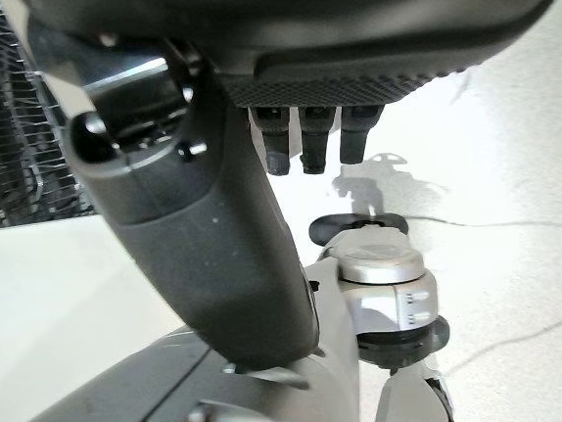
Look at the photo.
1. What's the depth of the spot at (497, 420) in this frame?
22.3 inches
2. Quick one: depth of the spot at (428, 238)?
22.1 inches
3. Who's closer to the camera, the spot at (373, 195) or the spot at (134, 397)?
The spot at (134, 397)
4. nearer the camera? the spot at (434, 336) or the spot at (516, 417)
The spot at (434, 336)
